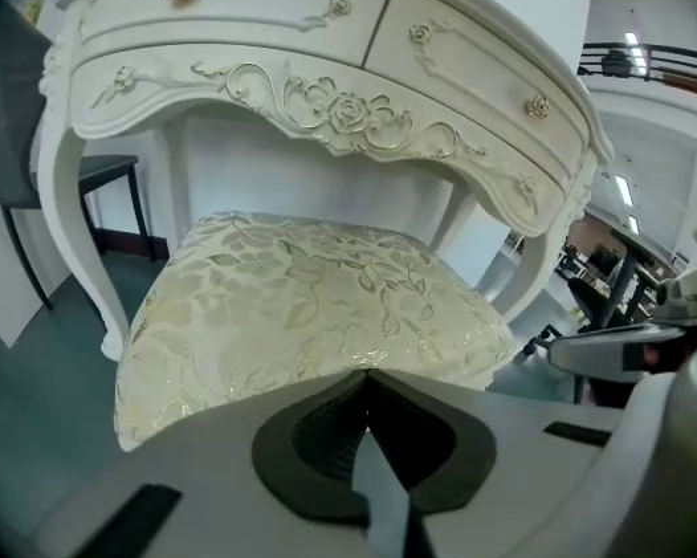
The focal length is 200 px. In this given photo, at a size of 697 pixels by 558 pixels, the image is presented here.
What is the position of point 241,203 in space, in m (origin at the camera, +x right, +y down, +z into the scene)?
(-0.351, -0.245, 0.594)

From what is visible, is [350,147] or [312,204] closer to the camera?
[350,147]

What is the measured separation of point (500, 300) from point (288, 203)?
669mm

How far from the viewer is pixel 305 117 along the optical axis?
0.158m

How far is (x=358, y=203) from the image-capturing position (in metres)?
0.653

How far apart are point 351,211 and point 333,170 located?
151 millimetres

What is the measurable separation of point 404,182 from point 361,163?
0.164 m

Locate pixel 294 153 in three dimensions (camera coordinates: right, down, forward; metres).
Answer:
(-0.163, -0.373, 0.528)

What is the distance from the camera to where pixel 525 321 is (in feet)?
3.544

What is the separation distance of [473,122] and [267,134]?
0.546m

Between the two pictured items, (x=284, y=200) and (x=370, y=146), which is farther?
(x=284, y=200)

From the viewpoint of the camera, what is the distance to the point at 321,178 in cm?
58.7

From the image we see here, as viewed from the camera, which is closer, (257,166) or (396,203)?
(257,166)

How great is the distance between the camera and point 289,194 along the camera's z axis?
603 millimetres

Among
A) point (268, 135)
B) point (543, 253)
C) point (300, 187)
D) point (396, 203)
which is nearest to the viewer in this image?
point (543, 253)

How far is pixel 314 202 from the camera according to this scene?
2.068 ft

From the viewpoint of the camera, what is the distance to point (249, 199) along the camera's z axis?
591 millimetres

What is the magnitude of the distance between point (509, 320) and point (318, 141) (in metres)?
0.537

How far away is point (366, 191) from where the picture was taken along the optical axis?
0.631 metres

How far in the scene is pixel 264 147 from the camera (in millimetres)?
505

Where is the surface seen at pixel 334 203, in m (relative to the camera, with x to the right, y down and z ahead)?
(-0.048, -0.252, 0.642)

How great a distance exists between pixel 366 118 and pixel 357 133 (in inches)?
0.67

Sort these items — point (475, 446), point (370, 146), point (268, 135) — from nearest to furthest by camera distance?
point (475, 446), point (370, 146), point (268, 135)
